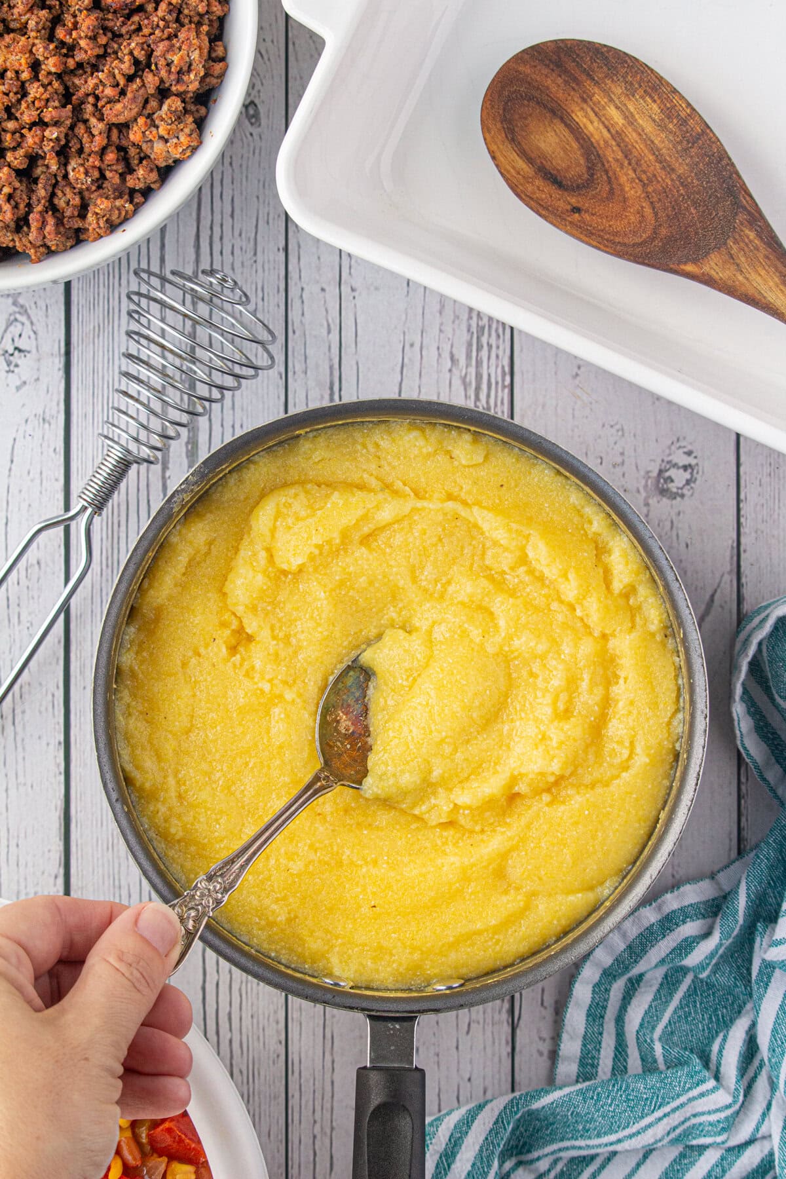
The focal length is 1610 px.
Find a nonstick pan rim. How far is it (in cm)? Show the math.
Location: (654, 843)
Endpoints: (164, 504), (635, 904)
Size in pixels = √((635 − 164)² + (904 − 504)²) = 618 px
Physical size ≈ 19.5 cm
Distance = focal length × physical size / size in pixels = 1610 × 19.5 / 618 = 50.8 cm
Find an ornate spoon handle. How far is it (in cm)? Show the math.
Location: (238, 866)
Endpoints: (172, 973), (325, 770)
Size in pixels = √((325 − 172)² + (973 − 770)²) = 254 px
Physical size ≈ 7.6 cm
Distance = focal length × physical size / size in pixels = 1610 × 7.6 / 254 = 48.2 cm
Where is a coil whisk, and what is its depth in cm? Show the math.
Location: (175, 368)
Endpoints: (88, 505), (232, 278)
Size in pixels = √((232 − 88)² + (505 − 278)²) = 269 px
Physical size ≈ 9.4 cm
Distance = focal length × physical size / size in pixels = 1610 × 9.4 / 269 = 56.3 cm
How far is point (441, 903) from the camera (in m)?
0.51
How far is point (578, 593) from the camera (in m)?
0.51
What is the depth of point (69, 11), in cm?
51.4
